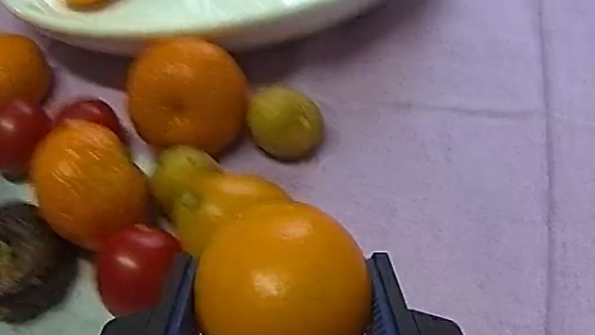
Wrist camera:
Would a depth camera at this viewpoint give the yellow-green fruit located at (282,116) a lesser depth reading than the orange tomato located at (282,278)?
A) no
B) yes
A) no
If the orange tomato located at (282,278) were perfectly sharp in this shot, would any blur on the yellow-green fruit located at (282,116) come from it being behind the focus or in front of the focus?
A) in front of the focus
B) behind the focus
B) behind the focus
